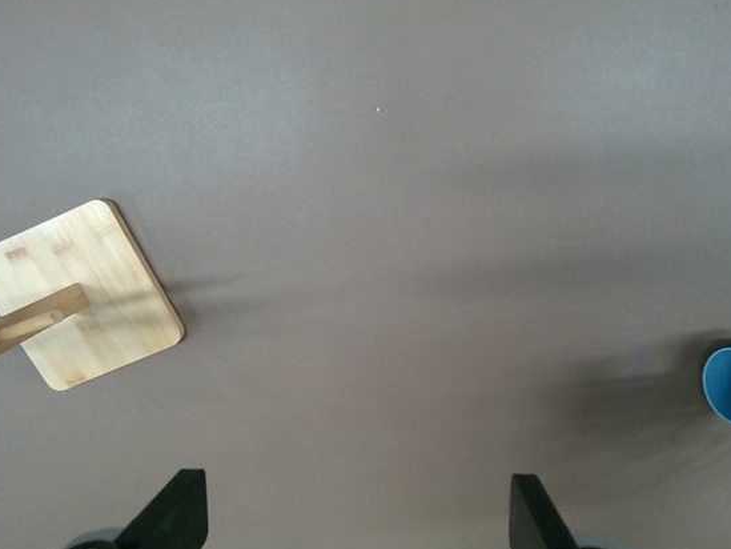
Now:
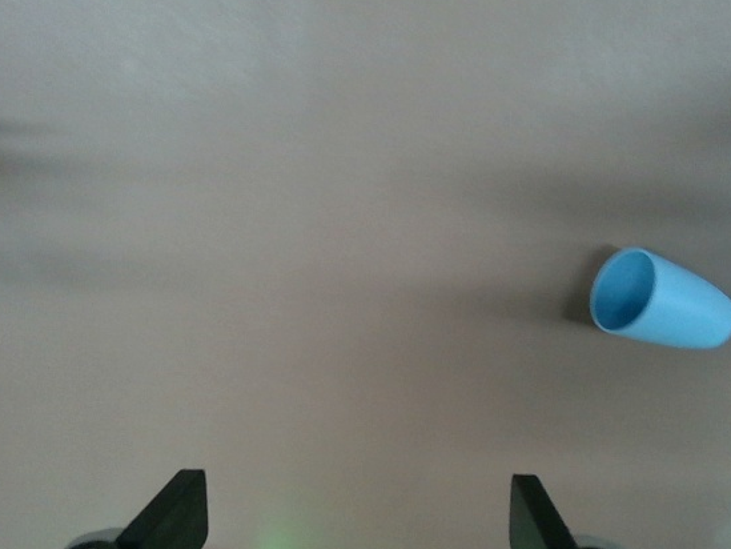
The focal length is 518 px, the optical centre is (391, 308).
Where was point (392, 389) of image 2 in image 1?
[536, 441]
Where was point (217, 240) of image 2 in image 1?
[378, 340]
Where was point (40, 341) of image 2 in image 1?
[241, 445]
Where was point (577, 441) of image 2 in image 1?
[711, 463]
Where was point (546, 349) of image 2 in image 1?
[669, 386]
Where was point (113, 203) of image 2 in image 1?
[293, 325]
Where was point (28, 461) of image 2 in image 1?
[234, 547]
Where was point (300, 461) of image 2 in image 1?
[463, 516]
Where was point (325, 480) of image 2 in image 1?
[486, 530]
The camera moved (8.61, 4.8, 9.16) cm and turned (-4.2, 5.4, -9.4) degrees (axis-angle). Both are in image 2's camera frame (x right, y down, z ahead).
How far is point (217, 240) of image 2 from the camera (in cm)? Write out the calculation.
Same point in image 1: (378, 340)
Lens distortion: small
With the camera's turn undone = (378, 340) rotated by (4.2, -5.4, 9.4) degrees = (327, 296)
Parallax in x = 327 − 217 = 110 px
Pixels from centre = 327 − 391 = -64 px
Depth = (focal length × move right − pixels from centre × move ahead) / parallax = (518 × 8.61 − (-64) × 9.16) / 110 = (4459.98 − (-586.24)) / 110 = 5046.22 / 110 = 45.9 cm
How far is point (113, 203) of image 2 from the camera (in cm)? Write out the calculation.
Same point in image 1: (293, 325)
Lens distortion: small
With the camera's turn undone = (293, 325) rotated by (4.2, -5.4, 9.4) degrees = (243, 266)
Parallax in x = 243 − 113 = 130 px
Pixels from centre = 243 − 391 = -148 px
Depth = (focal length × move right − pixels from centre × move ahead) / parallax = (518 × 8.61 − (-148) × 9.16) / 130 = (4459.98 − (-1355.68)) / 130 = 5815.66 / 130 = 44.7 cm
